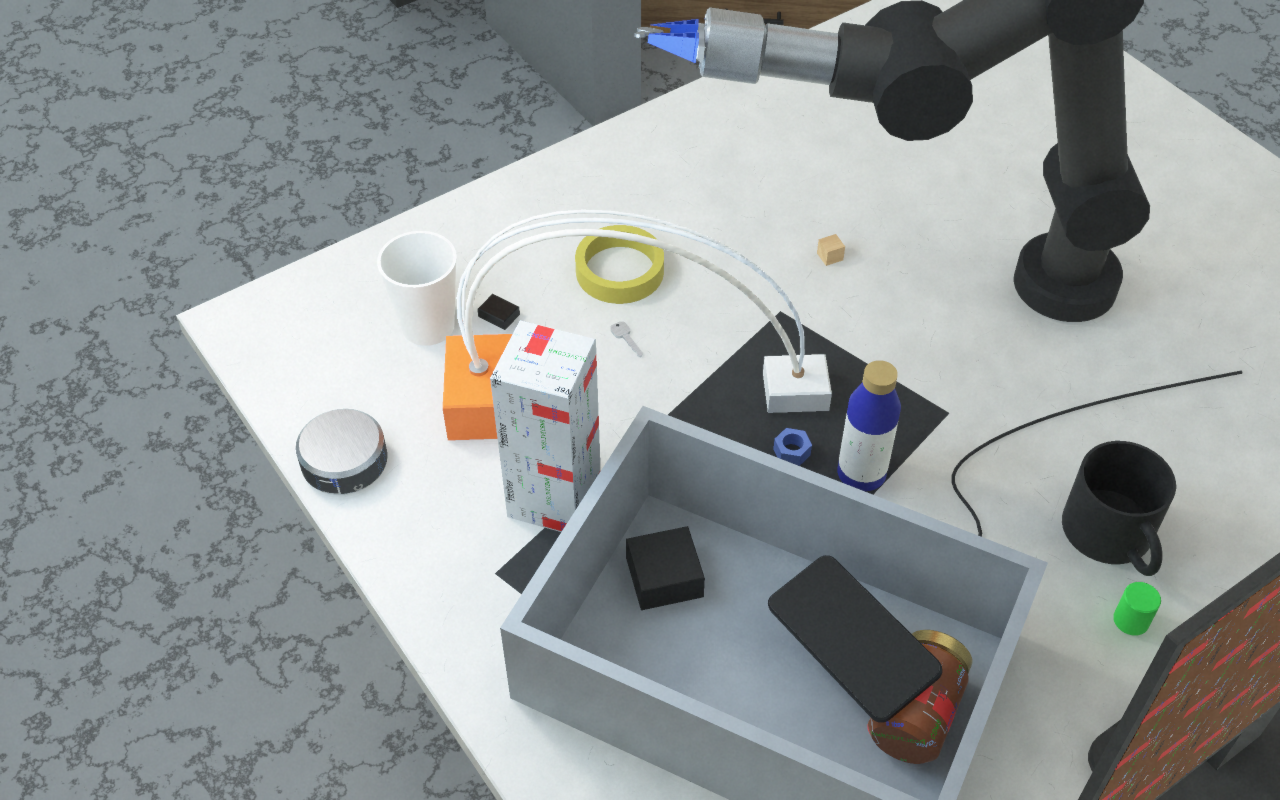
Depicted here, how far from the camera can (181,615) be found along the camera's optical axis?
2223 mm

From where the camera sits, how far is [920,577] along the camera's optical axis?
52.07 inches

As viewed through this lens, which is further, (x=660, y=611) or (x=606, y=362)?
(x=606, y=362)

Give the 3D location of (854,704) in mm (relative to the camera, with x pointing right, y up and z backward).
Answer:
(187, -265, -1291)

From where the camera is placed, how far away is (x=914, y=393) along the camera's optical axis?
1.52 metres

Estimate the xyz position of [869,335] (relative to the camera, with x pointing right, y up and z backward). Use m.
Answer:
(0.242, 0.068, -1.567)

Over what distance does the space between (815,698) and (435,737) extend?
3.088 feet

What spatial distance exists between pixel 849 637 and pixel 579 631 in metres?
0.24

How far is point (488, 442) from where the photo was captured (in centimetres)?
147.7

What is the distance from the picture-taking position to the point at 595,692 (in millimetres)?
1210

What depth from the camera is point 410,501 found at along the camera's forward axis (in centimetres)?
143.2

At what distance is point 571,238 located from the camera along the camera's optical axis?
165.9 cm

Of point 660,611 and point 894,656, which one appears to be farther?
point 660,611

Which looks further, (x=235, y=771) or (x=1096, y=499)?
(x=235, y=771)

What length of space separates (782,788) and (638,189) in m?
0.78

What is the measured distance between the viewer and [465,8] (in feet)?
10.40

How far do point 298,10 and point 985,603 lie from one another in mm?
2356
